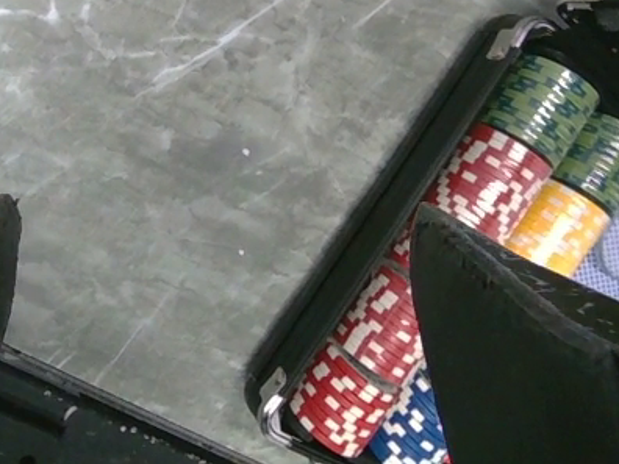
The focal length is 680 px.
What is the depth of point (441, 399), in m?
0.12
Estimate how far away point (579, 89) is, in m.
0.27
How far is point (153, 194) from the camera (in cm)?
27.3
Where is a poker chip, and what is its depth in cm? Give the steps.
Pixel: (544, 99)
Endpoints: (501, 80), (580, 129)
Size in the image = √((580 − 501)² + (129 − 80)²) = 93 px
Physical size ≈ 3.7 cm
Distance from the camera = focal length × physical size / size in the image = 680 × 3.7 / 93 = 27.1 cm
